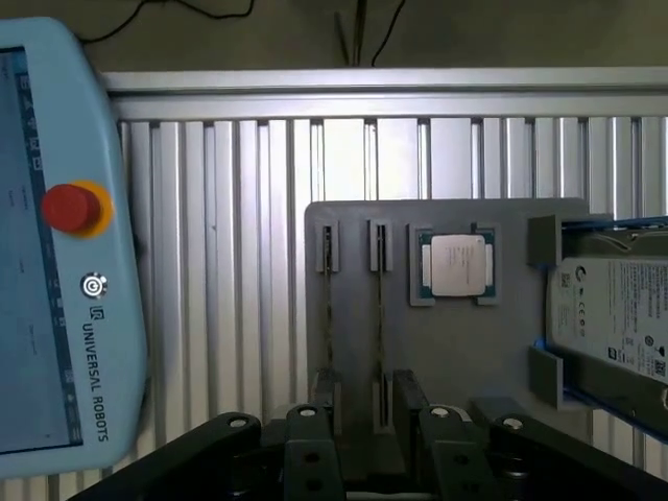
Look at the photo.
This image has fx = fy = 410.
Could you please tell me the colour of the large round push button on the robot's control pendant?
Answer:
Red
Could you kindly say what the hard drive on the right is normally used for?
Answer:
It is normally used for storing computer data.
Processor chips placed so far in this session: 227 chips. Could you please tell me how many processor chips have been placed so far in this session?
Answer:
So far, 227 chips have been placed in this session.
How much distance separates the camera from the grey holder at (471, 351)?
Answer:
29.7 centimeters
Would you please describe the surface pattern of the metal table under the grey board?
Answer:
The metal table has a pattern of long, parallel ridges and grooves.
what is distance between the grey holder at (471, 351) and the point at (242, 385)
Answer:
17.0 centimeters
